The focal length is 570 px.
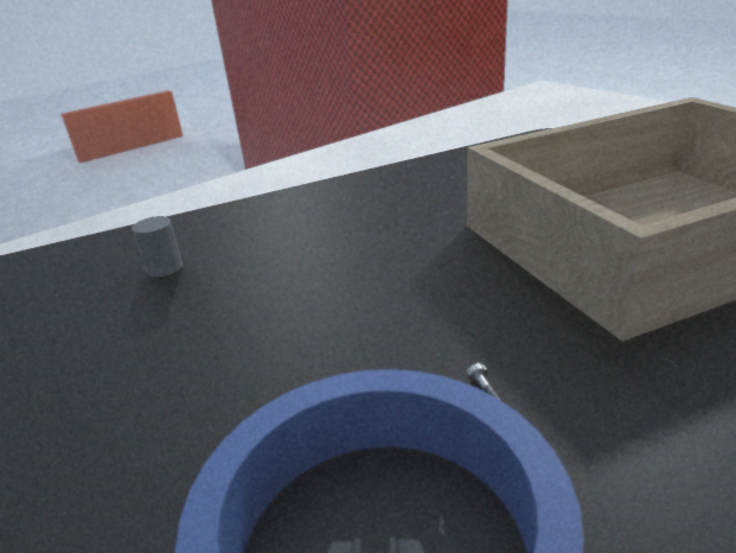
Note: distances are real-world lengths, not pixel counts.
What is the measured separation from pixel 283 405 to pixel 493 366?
0.084 metres

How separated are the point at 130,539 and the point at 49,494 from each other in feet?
0.121

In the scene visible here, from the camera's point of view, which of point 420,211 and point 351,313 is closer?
point 351,313

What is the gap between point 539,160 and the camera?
30.2 cm

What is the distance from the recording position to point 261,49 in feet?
5.270

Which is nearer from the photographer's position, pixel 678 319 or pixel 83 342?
pixel 678 319

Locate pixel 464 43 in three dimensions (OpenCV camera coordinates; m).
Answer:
(0.243, -0.589, 1.449)

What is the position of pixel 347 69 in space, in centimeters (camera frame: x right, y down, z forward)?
(-4.6, -47.0, 129.9)

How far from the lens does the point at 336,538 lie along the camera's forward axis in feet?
0.516

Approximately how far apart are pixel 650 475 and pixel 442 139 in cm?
32.1

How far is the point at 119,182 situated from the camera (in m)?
2.254

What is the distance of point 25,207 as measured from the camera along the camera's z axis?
2106 mm

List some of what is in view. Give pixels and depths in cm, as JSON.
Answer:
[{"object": "bolt", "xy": [480, 379], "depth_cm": 20.0}, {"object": "cylinder", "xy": [158, 246], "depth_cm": 28.4}, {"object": "tray", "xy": [634, 184], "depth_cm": 33.3}]

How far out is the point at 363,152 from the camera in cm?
43.1

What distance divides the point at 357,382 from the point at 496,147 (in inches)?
6.42

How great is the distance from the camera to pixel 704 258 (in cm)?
21.5

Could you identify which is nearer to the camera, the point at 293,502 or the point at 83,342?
the point at 293,502

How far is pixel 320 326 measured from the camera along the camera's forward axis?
0.797 ft
